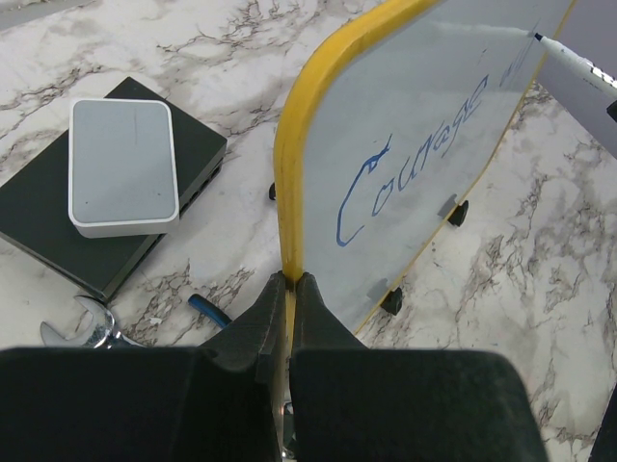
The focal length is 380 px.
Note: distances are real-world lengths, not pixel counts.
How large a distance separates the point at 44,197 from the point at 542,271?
1.674ft

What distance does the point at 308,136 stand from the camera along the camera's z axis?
9.8 centimetres

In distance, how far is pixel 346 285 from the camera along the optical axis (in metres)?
0.22

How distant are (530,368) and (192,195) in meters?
0.39

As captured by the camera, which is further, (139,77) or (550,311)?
(550,311)

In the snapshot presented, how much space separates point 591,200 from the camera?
53.1cm

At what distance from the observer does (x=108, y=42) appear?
1.241ft

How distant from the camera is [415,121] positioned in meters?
0.16

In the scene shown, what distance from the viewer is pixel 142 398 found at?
0.105ft

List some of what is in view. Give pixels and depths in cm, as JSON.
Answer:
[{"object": "black box", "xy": [43, 214], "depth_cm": 26.1}]

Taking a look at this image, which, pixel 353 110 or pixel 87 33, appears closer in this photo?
pixel 353 110

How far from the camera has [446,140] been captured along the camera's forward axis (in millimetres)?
214

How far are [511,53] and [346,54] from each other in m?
0.18

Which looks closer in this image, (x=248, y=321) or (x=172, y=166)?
(x=248, y=321)

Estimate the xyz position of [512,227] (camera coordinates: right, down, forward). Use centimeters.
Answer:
(24.8, -1.0, 46.4)

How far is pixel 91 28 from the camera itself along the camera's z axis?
0.38 m

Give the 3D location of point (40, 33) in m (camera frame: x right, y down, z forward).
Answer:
(-0.261, -0.195, 0.360)

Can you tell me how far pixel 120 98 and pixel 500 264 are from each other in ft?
1.40
